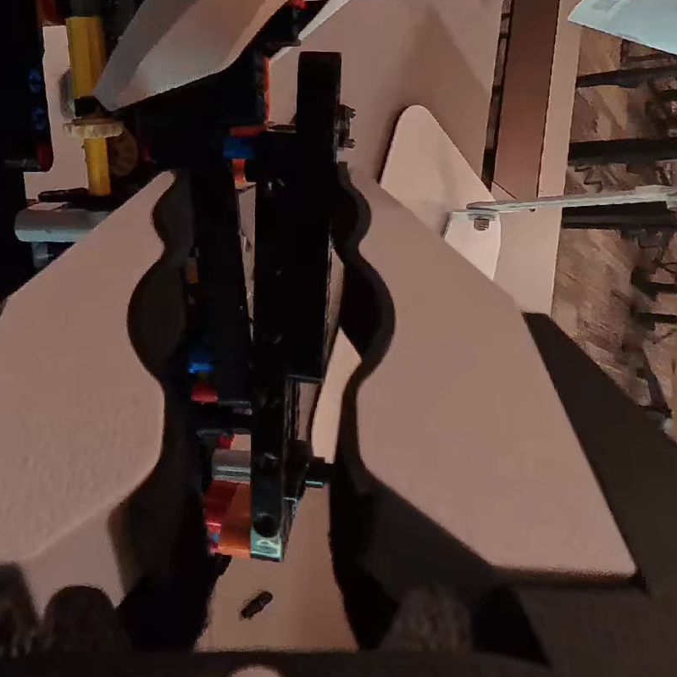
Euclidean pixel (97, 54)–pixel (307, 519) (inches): 10.9
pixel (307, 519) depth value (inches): 14.3
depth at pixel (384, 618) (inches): 15.8
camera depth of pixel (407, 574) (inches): 3.0
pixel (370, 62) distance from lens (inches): 14.4
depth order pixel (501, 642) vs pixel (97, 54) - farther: pixel (97, 54)
